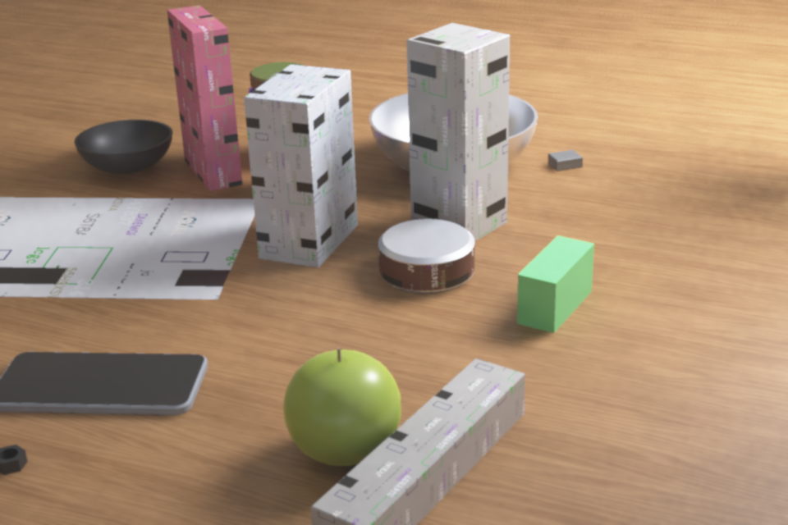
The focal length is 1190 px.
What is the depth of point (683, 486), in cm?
78.4
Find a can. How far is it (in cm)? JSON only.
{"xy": [426, 256], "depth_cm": 101.4}
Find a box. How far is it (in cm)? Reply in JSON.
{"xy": [205, 96], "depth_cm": 119.2}
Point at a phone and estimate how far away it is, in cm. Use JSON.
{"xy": [102, 383], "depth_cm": 90.2}
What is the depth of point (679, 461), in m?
0.81
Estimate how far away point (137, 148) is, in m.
1.33
